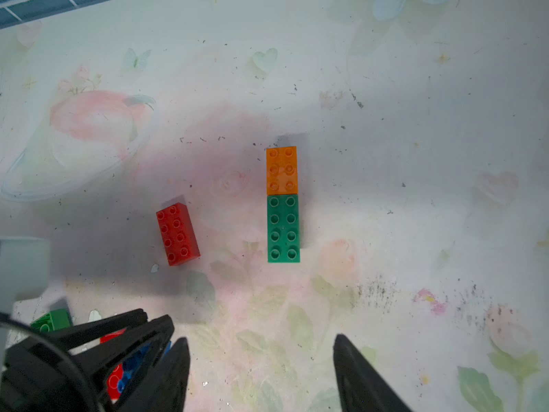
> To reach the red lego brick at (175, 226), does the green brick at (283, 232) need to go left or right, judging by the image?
Left.
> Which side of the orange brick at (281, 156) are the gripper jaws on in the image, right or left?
Left.
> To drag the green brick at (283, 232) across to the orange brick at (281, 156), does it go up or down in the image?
Up.
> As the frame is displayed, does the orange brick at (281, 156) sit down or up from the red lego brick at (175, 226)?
Up.
